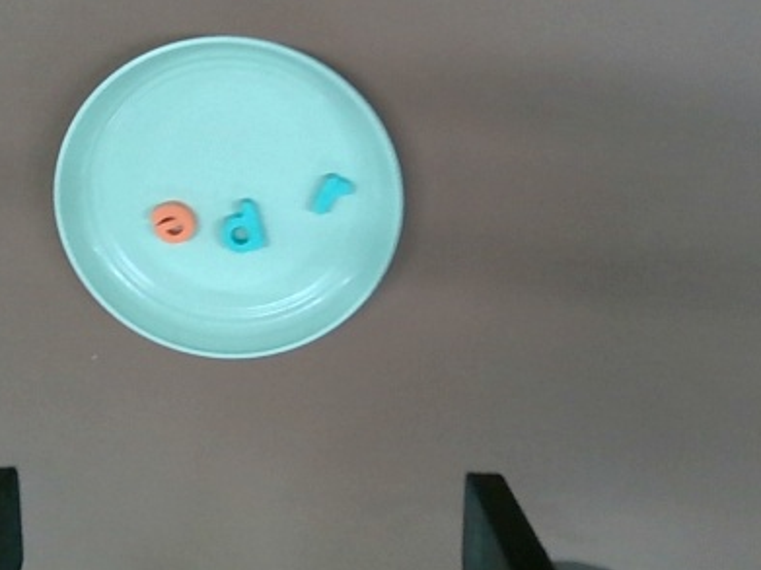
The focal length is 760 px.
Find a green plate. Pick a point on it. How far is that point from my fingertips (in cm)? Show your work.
Where the fingertips would meet: at (249, 489), depth: about 16.4 cm
Green plate: at (209, 125), depth: about 43.4 cm
Forward = object depth - fingertip depth = 43.4 - 16.4 = 27.0 cm
Right of the fingertips: about -4.1 cm
Down from the fingertips: about -11.1 cm
Straight-line distance = sqrt(forward^2 + right^2 + down^2) = sqrt(27.0^2 + (-4.1)^2 + (-11.1)^2) = 29.5 cm
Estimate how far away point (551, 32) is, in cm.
41.7
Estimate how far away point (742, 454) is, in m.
0.53
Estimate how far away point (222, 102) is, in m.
0.43
